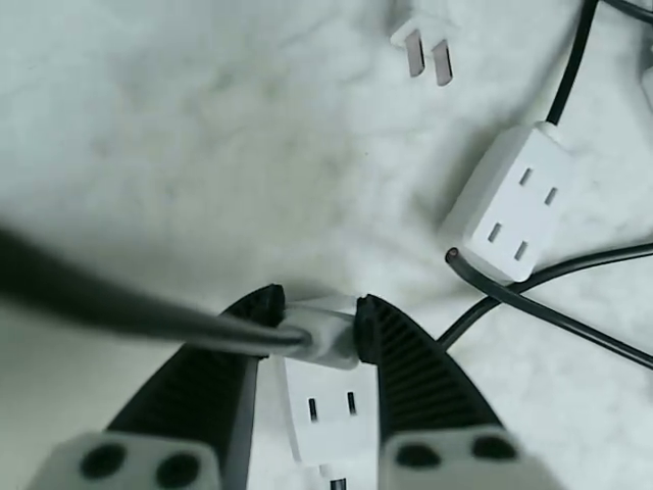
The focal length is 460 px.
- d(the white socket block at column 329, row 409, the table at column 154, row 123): 112 mm
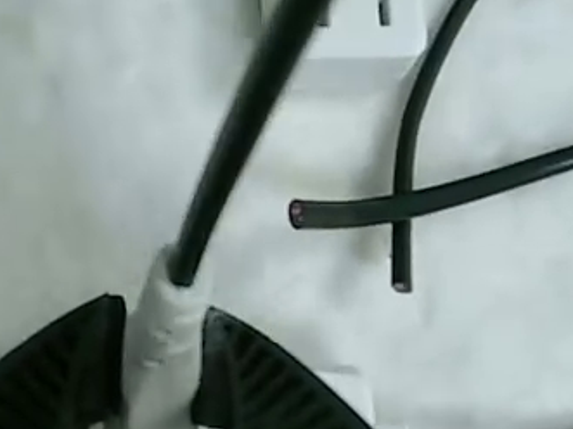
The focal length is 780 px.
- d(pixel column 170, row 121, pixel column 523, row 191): 75 mm
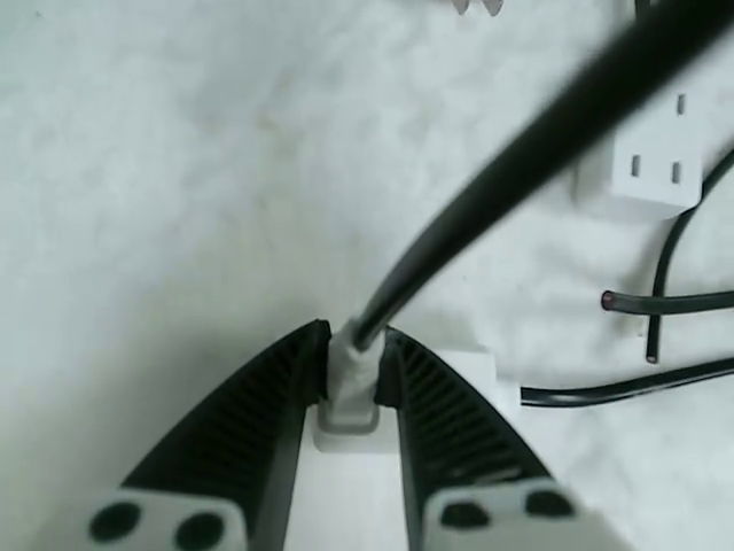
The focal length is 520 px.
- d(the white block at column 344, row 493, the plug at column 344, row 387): 33 mm
